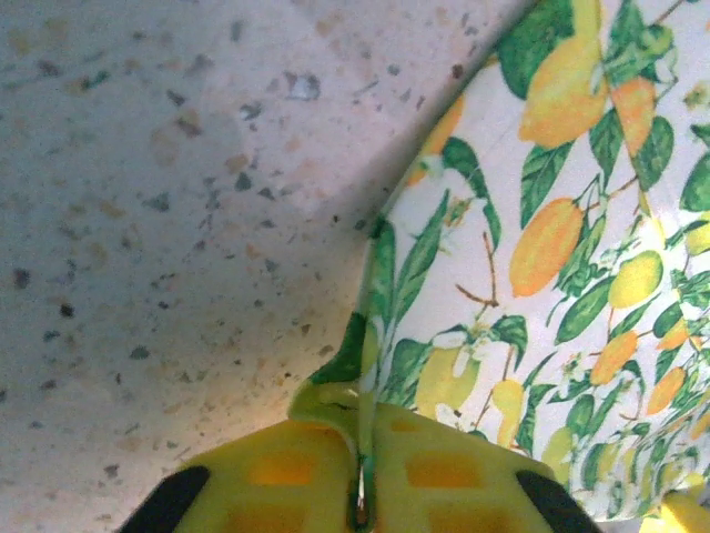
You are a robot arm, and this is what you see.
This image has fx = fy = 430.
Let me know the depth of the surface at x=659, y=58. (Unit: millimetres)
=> Depth: 93 mm.
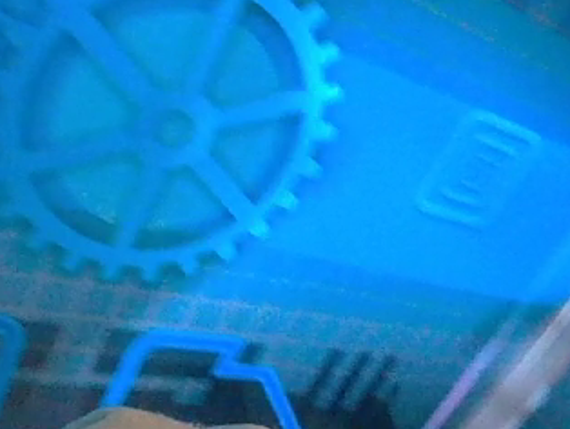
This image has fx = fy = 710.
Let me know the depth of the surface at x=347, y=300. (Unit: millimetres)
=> Depth: 744 mm.
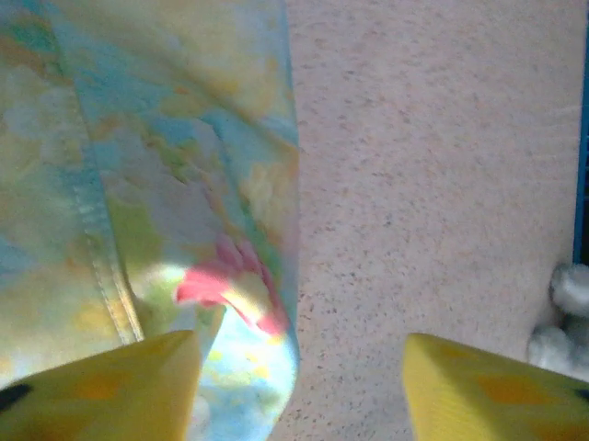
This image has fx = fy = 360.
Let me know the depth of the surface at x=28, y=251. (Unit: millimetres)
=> Depth: 114 mm.
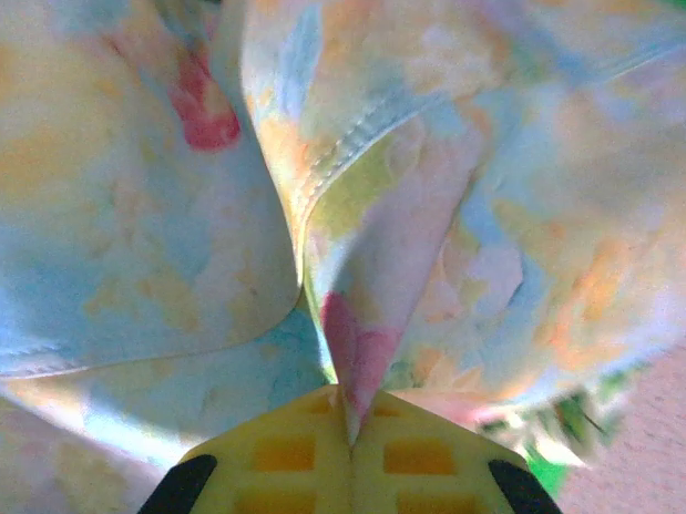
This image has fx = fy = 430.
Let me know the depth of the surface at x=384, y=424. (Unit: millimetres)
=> Depth: 74 mm.
